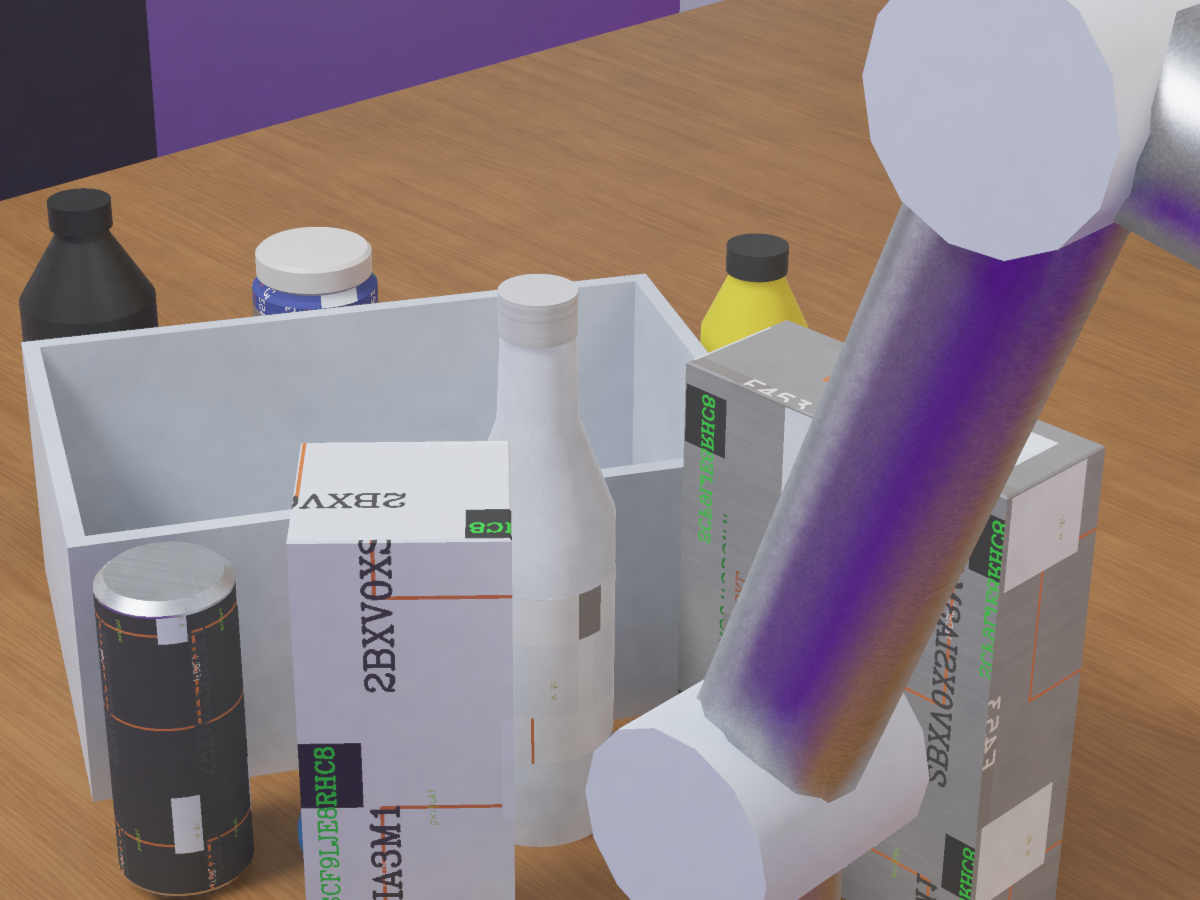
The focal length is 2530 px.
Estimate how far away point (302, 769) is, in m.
0.862
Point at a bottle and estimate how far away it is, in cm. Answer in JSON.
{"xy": [554, 562], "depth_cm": 96.0}
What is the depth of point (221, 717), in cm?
95.6
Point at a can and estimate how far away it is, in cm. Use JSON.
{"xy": [175, 717], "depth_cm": 94.5}
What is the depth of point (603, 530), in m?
0.968
